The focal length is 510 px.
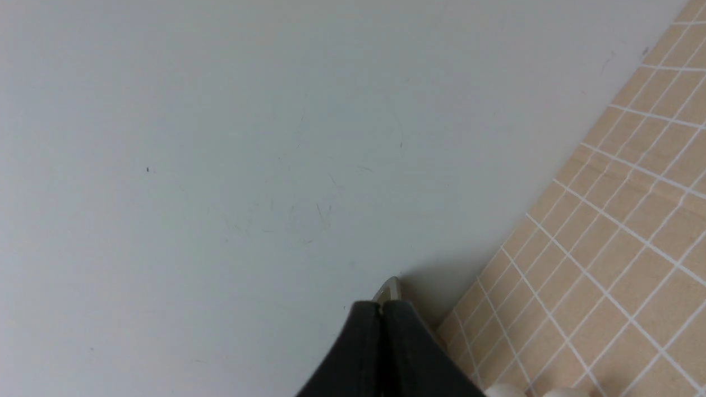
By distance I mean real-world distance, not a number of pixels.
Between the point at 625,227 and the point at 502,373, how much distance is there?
0.167 meters

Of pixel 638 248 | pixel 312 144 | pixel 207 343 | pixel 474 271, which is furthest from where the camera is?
pixel 207 343

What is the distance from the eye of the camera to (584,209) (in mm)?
478

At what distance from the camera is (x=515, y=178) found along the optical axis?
0.575 m

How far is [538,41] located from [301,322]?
430 millimetres

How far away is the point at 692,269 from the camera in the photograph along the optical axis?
0.324m

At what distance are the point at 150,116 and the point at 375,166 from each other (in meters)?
0.256

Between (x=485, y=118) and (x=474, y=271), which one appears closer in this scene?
(x=485, y=118)

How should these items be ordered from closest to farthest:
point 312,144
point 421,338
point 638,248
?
point 421,338 < point 638,248 < point 312,144

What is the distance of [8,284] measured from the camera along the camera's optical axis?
0.646 meters

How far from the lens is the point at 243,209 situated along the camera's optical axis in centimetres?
60.2

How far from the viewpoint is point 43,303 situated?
65.3 cm

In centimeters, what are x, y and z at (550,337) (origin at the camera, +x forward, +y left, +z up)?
(42.0, -16.5, -11.6)

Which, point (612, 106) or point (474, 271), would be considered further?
point (474, 271)

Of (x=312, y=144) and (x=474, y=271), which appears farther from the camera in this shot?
(x=474, y=271)

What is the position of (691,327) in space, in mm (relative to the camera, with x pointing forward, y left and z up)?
(302, -204, -78)

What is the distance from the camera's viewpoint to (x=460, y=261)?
0.611 meters

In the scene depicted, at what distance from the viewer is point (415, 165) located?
577 mm

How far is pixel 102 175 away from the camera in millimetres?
595

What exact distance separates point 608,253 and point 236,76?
0.403 meters

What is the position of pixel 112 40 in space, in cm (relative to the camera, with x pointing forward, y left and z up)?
(54.7, 25.2, 16.7)

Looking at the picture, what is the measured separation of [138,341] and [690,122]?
656 mm

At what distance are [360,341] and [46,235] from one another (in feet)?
2.113
